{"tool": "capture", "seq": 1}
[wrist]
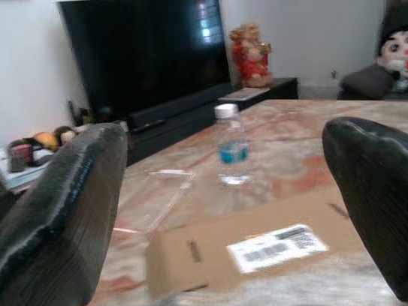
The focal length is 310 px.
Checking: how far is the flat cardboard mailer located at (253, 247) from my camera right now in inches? 13.8
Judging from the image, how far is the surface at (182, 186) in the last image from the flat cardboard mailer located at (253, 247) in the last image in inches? 8.8
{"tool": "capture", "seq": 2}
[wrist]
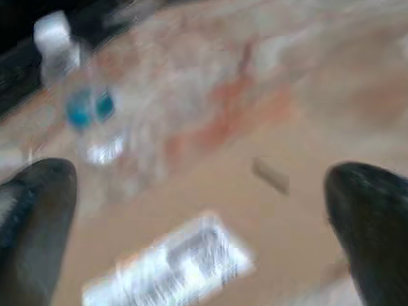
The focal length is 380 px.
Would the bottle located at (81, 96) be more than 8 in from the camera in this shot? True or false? true
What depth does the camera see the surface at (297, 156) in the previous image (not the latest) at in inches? 23.3
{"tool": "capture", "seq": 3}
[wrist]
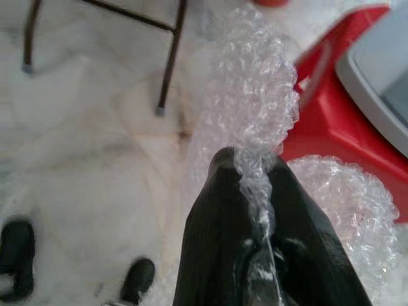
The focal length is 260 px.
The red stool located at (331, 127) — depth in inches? 14.2
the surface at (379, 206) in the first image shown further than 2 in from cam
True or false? true
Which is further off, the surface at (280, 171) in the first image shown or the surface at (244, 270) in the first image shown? surface at (280, 171) in the first image shown
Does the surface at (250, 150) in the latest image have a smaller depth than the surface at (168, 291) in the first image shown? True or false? true
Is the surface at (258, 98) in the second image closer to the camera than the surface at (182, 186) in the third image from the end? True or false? true
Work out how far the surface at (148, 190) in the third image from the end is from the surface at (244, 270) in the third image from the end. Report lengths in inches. 11.2
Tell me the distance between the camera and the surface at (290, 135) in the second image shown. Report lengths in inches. 12.9
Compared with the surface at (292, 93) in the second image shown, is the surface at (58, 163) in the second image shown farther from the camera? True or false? false
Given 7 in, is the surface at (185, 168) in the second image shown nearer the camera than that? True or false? false
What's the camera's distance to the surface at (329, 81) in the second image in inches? 15.6
